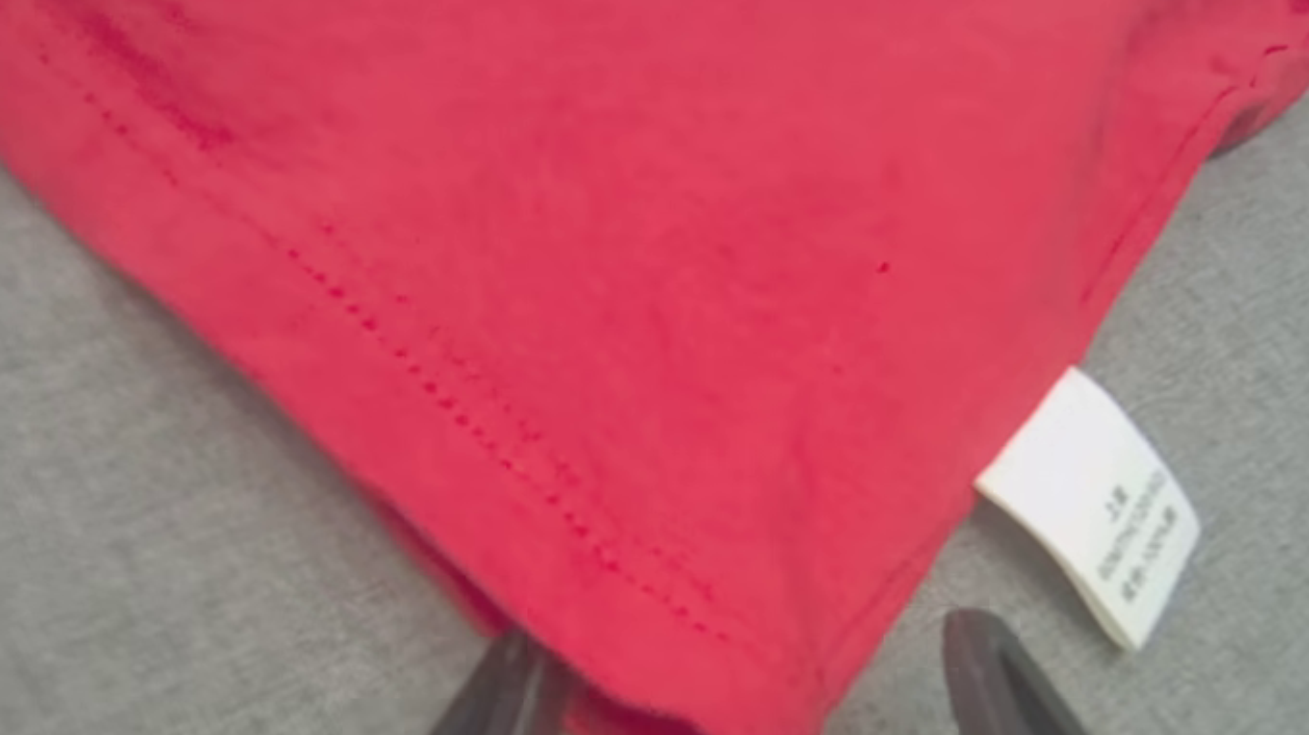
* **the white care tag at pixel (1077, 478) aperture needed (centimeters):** 3
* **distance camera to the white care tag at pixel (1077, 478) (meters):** 0.12
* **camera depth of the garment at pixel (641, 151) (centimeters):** 12
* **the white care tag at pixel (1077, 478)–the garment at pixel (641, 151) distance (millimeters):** 70
